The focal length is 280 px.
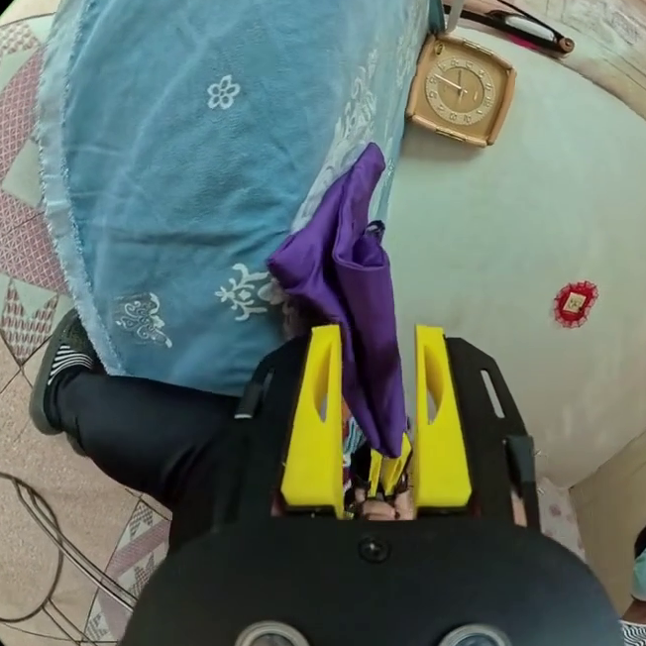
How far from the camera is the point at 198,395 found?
1.043 feet

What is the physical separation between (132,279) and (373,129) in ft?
1.401

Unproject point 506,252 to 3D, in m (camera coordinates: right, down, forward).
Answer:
(0.823, -0.337, 1.057)

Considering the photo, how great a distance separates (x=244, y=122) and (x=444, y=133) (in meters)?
0.984

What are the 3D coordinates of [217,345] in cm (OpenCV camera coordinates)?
(-11.3, 2.3, 28.9)

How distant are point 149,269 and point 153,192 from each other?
3.12 inches

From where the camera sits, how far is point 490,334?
131.0 centimetres

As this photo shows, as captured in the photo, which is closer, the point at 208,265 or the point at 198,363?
the point at 208,265

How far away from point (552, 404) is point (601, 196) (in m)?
1.410

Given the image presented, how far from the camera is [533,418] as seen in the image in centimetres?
154.9

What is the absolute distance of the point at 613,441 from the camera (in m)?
1.452

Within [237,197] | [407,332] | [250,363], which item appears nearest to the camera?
[237,197]

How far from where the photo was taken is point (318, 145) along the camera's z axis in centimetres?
19.4

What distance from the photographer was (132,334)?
32.0 cm

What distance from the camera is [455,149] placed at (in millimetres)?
898

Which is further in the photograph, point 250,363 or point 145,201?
point 250,363

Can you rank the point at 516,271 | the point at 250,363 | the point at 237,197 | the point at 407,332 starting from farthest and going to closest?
the point at 407,332, the point at 516,271, the point at 250,363, the point at 237,197

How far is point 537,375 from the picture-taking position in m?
1.349

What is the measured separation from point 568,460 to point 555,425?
76.0 centimetres

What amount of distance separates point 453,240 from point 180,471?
1.243 metres

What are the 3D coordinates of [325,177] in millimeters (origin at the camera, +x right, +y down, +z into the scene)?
(-2, -134, 240)

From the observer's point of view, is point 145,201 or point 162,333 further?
point 162,333

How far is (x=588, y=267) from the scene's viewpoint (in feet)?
3.063
